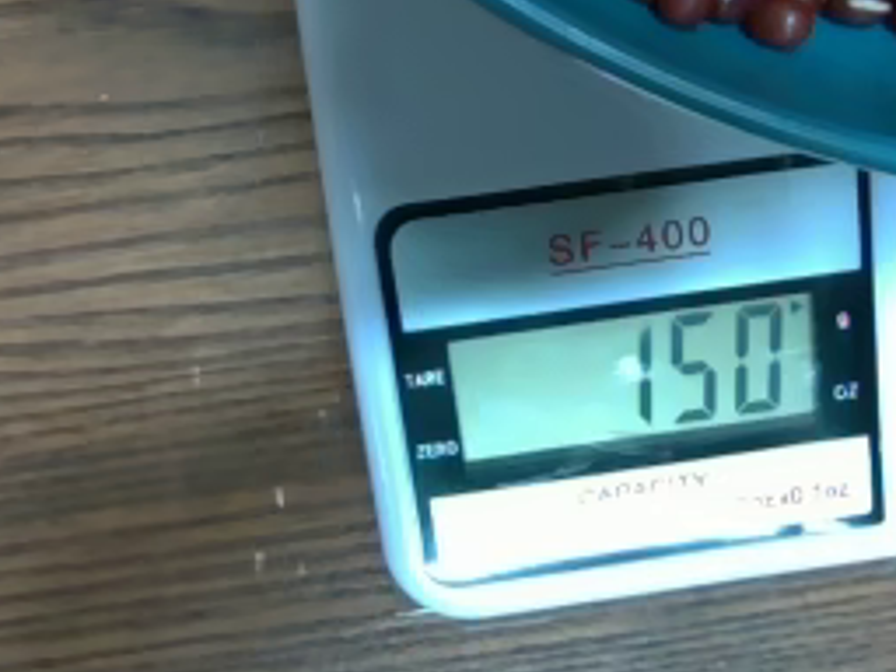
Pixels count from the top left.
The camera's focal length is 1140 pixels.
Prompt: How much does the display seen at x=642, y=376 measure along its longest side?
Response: 5.2 cm

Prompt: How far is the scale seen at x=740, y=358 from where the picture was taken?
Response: 16.3 cm

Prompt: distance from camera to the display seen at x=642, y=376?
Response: 16.2 cm

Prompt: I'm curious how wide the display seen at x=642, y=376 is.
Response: 1.8 cm

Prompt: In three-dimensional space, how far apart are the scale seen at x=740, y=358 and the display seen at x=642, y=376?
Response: 1.4 cm

